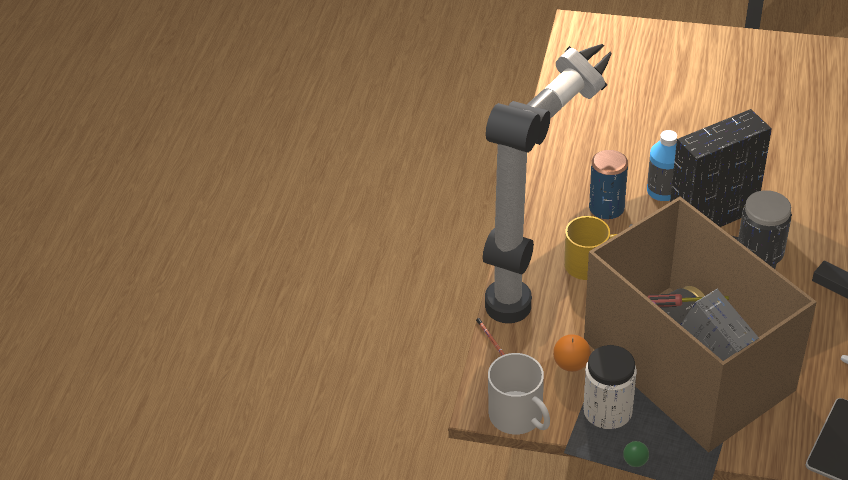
Estimate the distance between the camera and the box at <722, 166>.
251 cm
Tell me which of the spot at pixel <657, 186> and the jar at <609, 387> is more distant from the lens.
the spot at pixel <657, 186>
How far away does the screwdriver at <672, 299> sit from the point where this was shot?
236 cm
Looking at this photo, what's the depth of the spot at pixel <546, 151>?
280 cm
camera to the spot at pixel <81, 5> longer than camera to the spot at pixel <612, 229>?
yes
what is distance of the spot at pixel <666, 280> to the camera
251 cm
Compute the depth difference, the spot at pixel <432, 266> minus the spot at pixel <747, 214>.
126 cm
